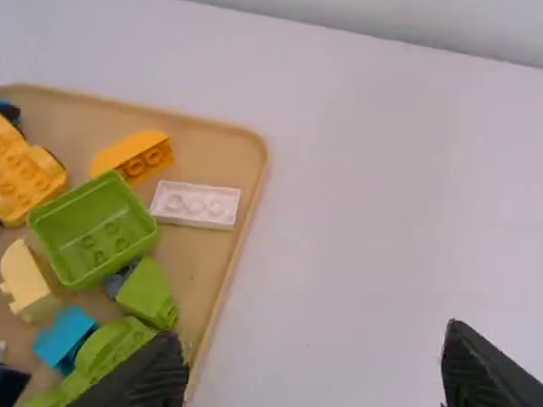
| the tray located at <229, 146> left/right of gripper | left |
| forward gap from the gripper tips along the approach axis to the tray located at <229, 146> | 29 cm |
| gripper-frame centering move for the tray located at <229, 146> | 7 cm to the left and 7 cm down |
